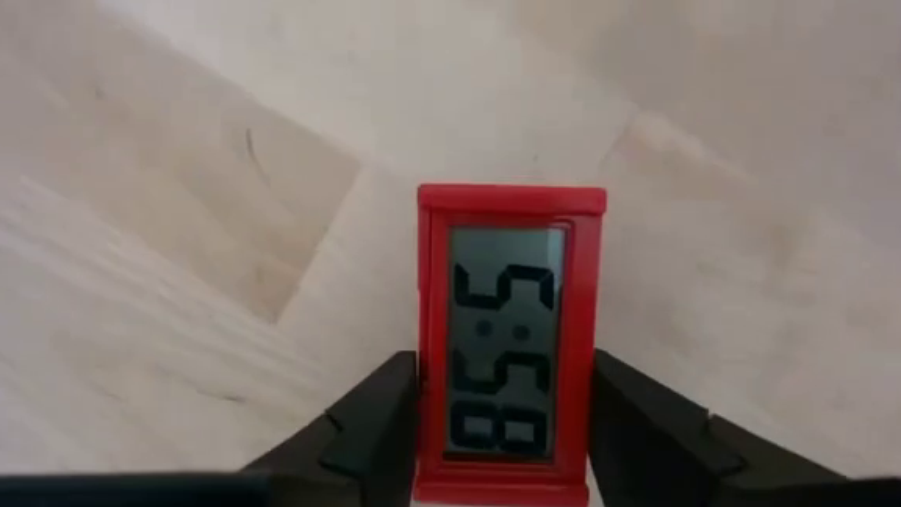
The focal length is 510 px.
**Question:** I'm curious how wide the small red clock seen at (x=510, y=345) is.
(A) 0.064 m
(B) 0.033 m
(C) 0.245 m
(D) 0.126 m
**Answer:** (B)

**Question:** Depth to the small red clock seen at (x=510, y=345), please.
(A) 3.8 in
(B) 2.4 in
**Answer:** (A)

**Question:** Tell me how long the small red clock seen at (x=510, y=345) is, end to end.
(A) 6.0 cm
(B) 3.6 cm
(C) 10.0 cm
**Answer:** (A)

